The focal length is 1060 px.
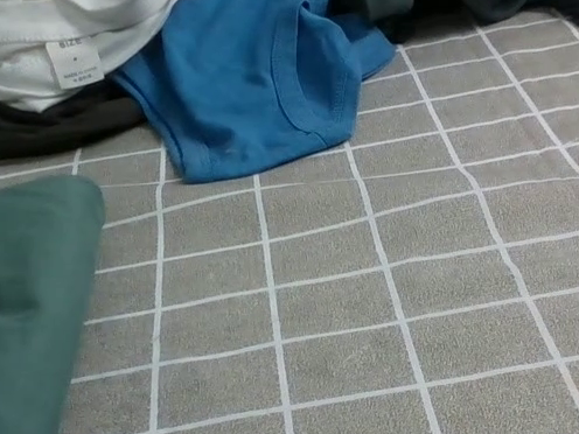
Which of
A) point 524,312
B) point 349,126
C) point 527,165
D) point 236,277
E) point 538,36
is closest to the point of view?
point 524,312

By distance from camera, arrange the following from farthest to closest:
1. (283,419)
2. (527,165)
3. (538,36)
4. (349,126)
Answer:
(538,36) → (349,126) → (527,165) → (283,419)

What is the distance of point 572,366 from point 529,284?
53 mm

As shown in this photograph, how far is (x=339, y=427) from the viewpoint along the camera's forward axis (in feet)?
1.172

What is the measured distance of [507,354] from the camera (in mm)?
378

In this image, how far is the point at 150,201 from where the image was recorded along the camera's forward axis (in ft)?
1.703

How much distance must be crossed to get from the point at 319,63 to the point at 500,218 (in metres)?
0.163

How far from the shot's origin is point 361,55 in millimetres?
603

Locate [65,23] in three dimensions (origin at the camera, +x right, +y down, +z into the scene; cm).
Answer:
(-12.2, -10.5, 58.3)

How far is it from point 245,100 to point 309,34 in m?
0.051

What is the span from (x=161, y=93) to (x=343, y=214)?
161mm

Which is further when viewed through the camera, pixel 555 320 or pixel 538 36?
pixel 538 36

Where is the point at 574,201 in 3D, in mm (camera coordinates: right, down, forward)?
(123, -7, 460)

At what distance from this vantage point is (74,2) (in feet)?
1.899

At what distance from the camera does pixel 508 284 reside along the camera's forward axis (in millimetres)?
415

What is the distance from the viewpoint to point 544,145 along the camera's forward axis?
50.9 cm

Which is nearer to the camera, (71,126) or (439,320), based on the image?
(439,320)

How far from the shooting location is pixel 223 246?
47.3 cm

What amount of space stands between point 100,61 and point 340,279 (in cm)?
22.6

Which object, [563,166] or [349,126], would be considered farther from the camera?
[349,126]

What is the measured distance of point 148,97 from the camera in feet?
1.951

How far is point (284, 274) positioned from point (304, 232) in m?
0.033

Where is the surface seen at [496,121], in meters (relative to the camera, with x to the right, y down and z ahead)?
(0.103, -0.047, 0.537)
